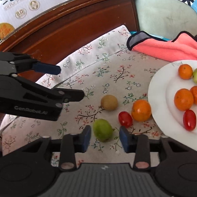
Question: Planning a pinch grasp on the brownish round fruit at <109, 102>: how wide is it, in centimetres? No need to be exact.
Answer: Around 3 cm, I'd say.

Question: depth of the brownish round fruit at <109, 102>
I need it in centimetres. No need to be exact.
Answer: Somewhere near 20 cm.

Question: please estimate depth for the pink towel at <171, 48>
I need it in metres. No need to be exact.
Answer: 0.25 m from the camera.

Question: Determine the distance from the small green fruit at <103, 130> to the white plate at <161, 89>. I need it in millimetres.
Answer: They're about 127 mm apart.

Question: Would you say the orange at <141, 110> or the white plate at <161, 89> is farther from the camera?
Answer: The white plate sits farther back.

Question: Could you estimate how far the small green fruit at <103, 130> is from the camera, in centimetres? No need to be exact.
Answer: Close to 14 cm.

